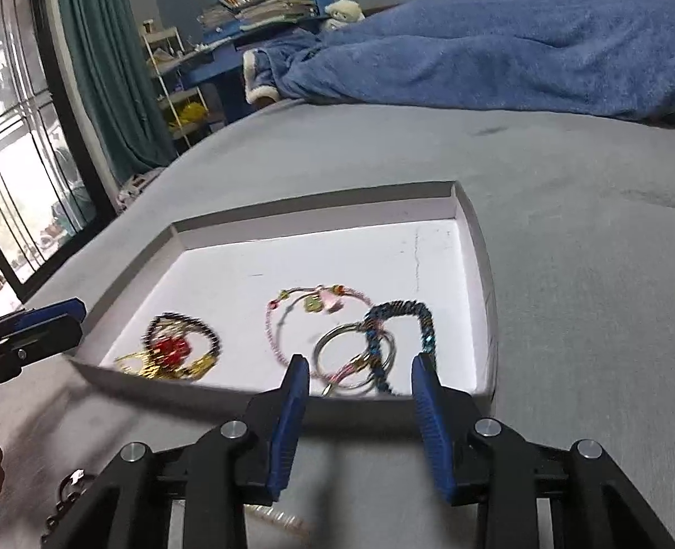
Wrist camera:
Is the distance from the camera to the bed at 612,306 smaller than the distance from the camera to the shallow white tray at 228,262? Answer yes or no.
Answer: Yes
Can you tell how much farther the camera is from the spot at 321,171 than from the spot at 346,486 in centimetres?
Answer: The gap is 33 centimeters.
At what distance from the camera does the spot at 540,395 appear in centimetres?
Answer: The depth is 14 centimeters.
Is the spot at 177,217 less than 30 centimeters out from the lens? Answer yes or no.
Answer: No
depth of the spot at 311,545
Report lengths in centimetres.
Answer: The depth is 11 centimeters.
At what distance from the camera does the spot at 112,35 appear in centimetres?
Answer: Depth: 131 centimeters.
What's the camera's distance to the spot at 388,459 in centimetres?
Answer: Estimated at 14 centimeters.
